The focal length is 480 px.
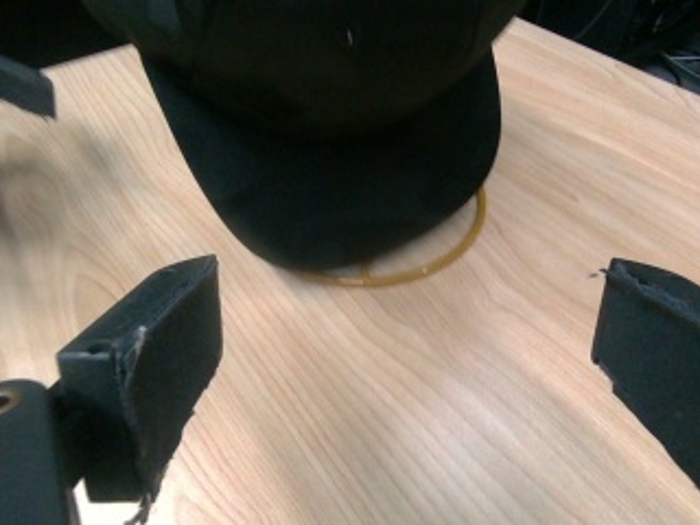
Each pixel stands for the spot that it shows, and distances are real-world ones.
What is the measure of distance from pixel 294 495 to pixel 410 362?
81 mm

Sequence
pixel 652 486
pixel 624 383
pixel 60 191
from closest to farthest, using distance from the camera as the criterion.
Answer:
pixel 624 383 → pixel 652 486 → pixel 60 191

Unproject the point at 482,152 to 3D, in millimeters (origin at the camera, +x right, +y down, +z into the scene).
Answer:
(77, -65, 276)

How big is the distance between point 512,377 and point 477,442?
3.9 cm

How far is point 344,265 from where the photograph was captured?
10.11 inches

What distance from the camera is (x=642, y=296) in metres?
0.079

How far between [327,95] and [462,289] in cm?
13.6

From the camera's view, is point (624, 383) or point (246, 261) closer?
point (624, 383)

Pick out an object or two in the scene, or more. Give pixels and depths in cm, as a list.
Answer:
- brim [357, 184]: 24.0 cm

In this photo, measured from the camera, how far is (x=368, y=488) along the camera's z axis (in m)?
0.198

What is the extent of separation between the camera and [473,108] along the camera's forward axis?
0.883 feet

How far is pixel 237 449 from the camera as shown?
0.210m

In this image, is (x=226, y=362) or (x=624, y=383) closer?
(x=624, y=383)

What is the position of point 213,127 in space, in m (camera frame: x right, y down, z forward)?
(-0.060, -0.059, 0.211)

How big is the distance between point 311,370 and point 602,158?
0.854 ft

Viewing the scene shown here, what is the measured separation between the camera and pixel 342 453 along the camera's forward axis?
8.17 inches

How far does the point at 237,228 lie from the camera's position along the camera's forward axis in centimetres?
22.6

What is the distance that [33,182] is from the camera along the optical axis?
33.9 cm
